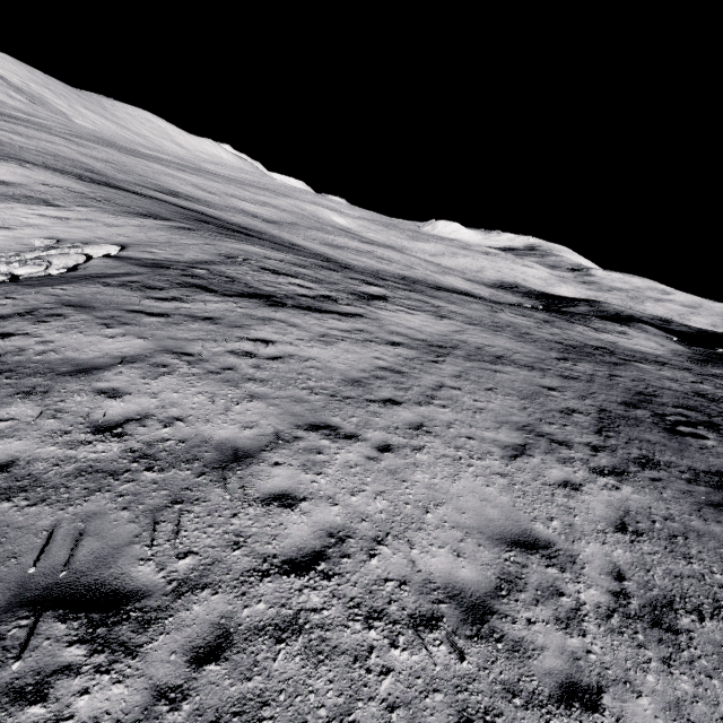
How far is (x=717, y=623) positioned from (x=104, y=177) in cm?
6653

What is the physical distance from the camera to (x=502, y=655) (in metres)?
4.13

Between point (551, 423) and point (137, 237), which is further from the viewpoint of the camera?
point (137, 237)

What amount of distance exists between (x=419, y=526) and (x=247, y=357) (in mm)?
5887

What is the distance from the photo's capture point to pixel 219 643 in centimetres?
361

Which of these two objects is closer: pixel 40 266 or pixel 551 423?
pixel 551 423

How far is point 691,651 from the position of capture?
4.70 metres

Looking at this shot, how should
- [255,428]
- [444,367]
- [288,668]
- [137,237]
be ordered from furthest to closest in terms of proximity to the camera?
[137,237]
[444,367]
[255,428]
[288,668]

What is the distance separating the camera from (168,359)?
8180 millimetres

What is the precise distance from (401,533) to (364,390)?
4.21 m

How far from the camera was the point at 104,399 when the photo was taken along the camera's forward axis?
21.9 feet

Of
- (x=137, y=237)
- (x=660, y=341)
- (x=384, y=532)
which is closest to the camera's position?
(x=384, y=532)

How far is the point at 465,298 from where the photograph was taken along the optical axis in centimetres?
2906

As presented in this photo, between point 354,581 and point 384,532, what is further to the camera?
point 384,532

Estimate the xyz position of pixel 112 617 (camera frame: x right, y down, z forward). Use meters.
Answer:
(-2.48, 2.55, 3.60)

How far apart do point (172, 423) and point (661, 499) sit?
32.6 feet

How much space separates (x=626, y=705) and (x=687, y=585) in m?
2.80

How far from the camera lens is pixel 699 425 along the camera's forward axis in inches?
485

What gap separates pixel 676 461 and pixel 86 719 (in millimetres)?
12261

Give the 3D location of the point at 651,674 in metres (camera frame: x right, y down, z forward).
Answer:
(3.45, 3.74, 4.31)

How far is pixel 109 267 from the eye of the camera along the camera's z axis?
1418 cm

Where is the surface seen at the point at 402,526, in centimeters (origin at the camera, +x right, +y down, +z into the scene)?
(62, 249, 543)

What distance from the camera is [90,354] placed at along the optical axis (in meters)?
8.10
